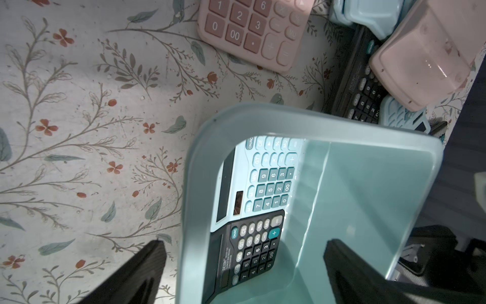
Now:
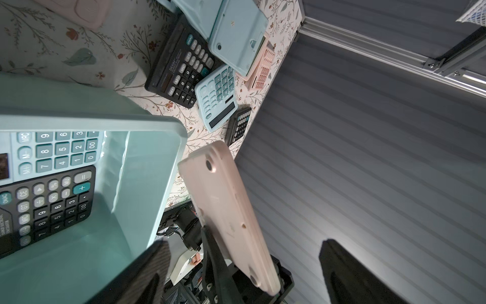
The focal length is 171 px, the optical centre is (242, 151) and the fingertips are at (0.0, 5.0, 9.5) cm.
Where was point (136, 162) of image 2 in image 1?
[325, 208]
